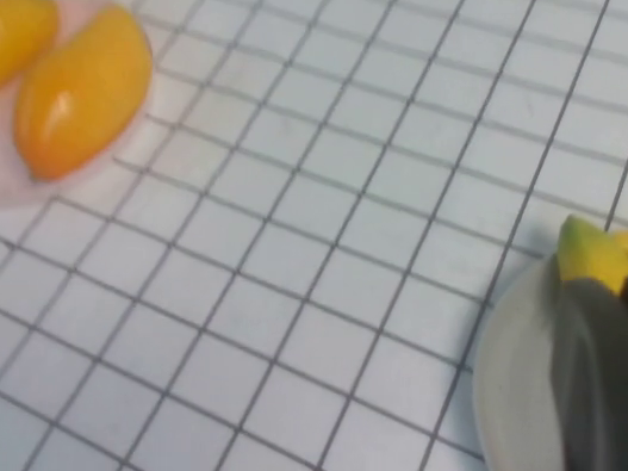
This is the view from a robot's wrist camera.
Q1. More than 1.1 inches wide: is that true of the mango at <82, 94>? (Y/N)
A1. Y

